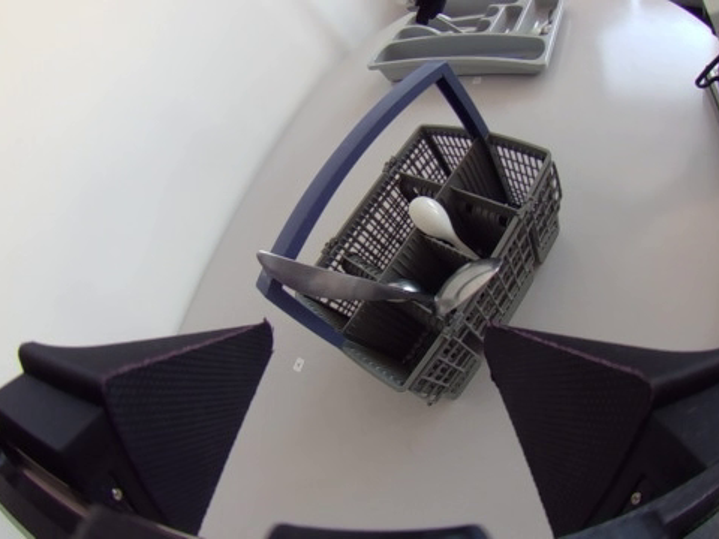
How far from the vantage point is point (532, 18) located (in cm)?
45.4

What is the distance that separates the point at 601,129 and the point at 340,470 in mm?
519

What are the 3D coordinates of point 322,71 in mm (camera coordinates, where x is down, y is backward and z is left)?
(-568, -856, 113)

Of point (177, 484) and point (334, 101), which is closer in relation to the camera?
point (177, 484)

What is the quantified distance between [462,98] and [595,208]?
0.649 ft

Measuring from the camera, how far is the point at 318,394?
400mm

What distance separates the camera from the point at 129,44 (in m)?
0.458

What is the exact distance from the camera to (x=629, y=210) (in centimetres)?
27.2

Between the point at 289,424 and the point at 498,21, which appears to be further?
the point at 498,21

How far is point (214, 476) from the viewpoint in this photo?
0.070 m

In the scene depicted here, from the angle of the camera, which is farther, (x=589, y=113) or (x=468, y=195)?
(x=589, y=113)

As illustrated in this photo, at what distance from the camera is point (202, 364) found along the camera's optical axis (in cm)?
6.8

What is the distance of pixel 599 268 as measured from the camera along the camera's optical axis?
0.273 m

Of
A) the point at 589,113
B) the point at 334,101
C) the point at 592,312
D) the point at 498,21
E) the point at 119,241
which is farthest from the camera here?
the point at 334,101

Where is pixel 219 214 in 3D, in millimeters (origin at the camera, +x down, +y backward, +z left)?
(-119, -717, 318)

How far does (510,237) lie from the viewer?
227 millimetres

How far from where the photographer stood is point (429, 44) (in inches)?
21.48

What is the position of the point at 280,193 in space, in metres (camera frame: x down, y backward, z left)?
(-0.149, -0.652, 0.158)

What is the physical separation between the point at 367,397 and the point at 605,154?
39.9cm

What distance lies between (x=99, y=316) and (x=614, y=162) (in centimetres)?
87.8

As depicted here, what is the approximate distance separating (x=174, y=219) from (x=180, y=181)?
0.080m

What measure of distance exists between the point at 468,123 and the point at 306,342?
0.334m

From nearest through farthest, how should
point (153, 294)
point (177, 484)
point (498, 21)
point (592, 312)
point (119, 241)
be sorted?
point (177, 484) → point (592, 312) → point (498, 21) → point (119, 241) → point (153, 294)
